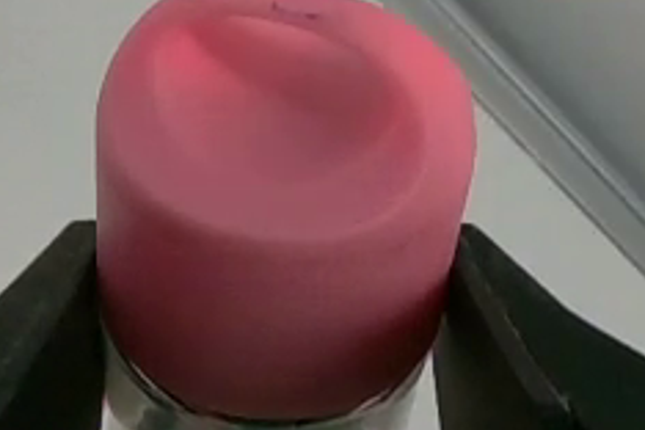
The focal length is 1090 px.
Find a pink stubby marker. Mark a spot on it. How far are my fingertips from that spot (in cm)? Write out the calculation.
Where the fingertips would meet: at (272, 240), depth ≈ 14.9 cm
Pink stubby marker: at (282, 125), depth ≈ 12.1 cm
Ahead = object depth − fingertip depth = 12.1 − 14.9 = -2.8 cm
Right of the fingertips ≈ 0.2 cm
Down from the fingertips ≈ -1.7 cm
Distance = √(ahead² + right² + down²) = √((-2.8)² + 0.2² + (-1.7)²) = 3.3 cm
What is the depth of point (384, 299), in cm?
12.0
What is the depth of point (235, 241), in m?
0.11
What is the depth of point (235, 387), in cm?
12.2
